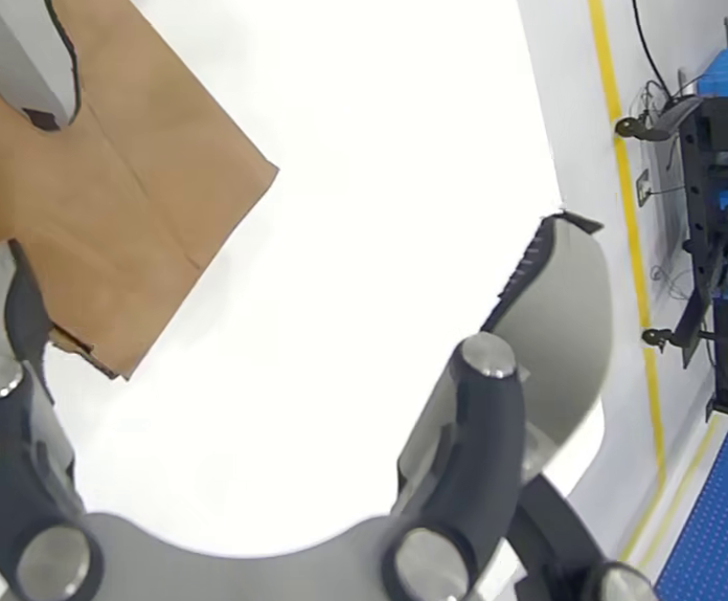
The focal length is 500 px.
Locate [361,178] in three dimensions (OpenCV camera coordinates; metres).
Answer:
(-0.004, -0.069, 0.290)

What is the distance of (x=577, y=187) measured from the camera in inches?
72.68

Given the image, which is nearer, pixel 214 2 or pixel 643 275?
pixel 214 2

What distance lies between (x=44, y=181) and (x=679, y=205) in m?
2.909

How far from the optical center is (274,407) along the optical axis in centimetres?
29.0

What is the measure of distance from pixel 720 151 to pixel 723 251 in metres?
0.544

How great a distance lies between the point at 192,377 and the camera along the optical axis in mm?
249

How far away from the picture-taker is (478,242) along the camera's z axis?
377 mm

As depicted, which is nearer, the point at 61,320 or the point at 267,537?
the point at 61,320

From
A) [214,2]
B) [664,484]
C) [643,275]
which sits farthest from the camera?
[664,484]

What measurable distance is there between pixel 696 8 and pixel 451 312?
2803 millimetres

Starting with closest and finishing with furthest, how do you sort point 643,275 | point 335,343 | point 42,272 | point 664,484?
point 42,272
point 335,343
point 643,275
point 664,484

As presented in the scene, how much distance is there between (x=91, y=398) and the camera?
0.708 ft

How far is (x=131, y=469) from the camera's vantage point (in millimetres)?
238

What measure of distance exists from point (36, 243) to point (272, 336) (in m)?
0.168

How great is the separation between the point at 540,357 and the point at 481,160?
0.954ft

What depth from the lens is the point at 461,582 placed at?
65 millimetres

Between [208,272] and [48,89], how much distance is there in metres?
0.151

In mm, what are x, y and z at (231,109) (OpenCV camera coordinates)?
(-64, -90, 225)

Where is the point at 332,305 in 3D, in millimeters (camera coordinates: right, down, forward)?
(-22, 4, 299)

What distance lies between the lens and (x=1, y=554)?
60 mm

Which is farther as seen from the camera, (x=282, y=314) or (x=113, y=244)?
(x=282, y=314)

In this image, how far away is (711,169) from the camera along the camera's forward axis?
2207 mm
